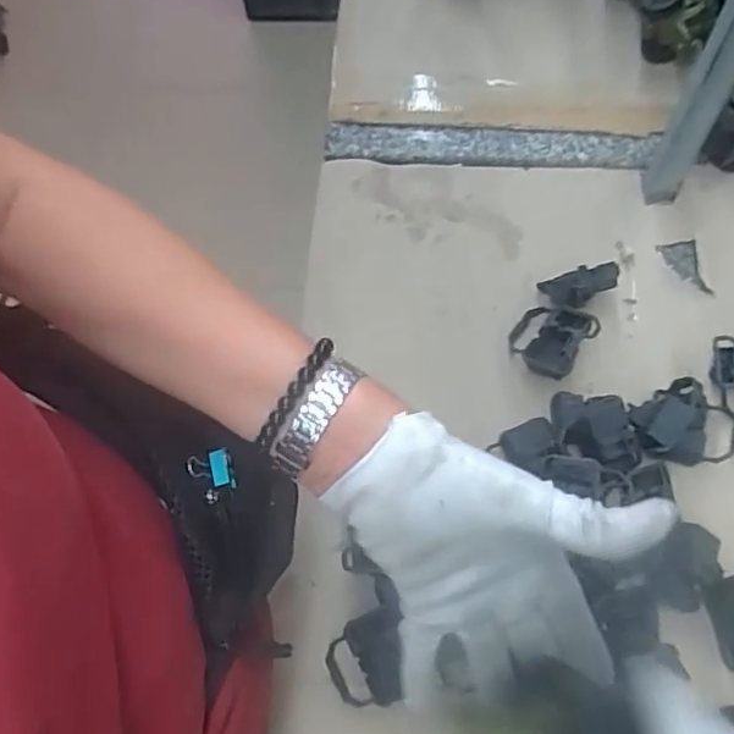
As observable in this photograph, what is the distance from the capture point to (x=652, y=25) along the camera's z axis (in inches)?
30.20

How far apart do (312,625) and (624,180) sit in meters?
0.567

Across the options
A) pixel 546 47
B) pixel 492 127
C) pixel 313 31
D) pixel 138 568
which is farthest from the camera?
pixel 313 31

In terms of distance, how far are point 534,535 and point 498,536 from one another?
0.016m

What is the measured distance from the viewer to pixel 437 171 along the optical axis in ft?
2.542

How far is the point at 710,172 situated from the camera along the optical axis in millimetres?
744

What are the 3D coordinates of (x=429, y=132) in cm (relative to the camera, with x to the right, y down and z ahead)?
(7.2, -26.1, 79.0)

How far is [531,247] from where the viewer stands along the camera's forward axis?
718 mm

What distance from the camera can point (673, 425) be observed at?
1.827 feet

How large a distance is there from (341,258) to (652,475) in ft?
1.209

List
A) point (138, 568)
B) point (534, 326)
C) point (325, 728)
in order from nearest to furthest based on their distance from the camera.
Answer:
point (138, 568) → point (325, 728) → point (534, 326)

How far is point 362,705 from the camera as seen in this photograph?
1.720 feet

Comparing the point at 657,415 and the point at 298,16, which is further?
the point at 298,16

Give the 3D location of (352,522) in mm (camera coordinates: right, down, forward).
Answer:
(-6, 73, 314)

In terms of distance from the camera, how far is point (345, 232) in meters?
0.729

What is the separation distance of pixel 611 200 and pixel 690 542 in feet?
1.225

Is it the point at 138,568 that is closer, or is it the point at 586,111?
the point at 138,568

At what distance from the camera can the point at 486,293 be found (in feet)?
2.305

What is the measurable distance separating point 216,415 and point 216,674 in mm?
129

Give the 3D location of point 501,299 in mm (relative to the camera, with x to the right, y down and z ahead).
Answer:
(138, -66, 699)

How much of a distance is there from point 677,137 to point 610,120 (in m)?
0.131

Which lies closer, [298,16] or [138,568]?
[138,568]

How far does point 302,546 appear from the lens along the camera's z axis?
1.954 feet
